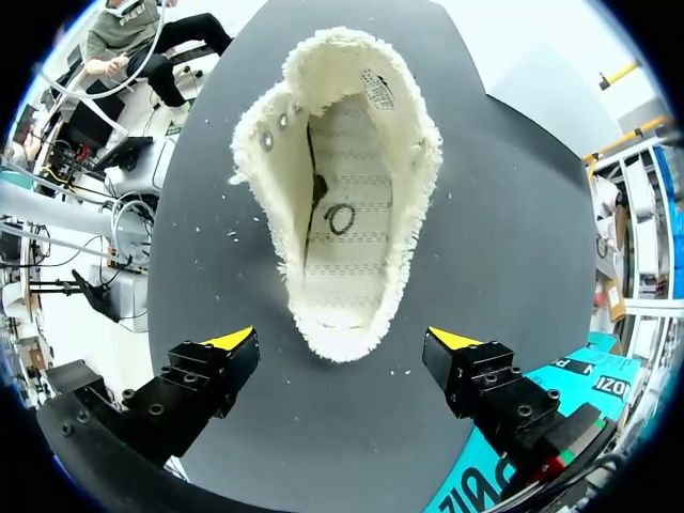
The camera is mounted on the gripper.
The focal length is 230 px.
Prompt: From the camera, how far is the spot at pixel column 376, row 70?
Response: 8 centimeters

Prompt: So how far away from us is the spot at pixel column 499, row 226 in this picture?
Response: 20 centimeters

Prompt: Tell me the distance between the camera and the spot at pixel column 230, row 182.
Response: 18 centimeters

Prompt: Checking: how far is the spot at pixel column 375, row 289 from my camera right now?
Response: 17 centimeters

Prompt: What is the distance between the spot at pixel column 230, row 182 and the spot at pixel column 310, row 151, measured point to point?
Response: 8 centimeters

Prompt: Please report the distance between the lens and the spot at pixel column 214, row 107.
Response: 18 centimeters

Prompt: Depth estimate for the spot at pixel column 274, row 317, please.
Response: 17 centimeters

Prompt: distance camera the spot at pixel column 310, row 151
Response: 17 centimeters

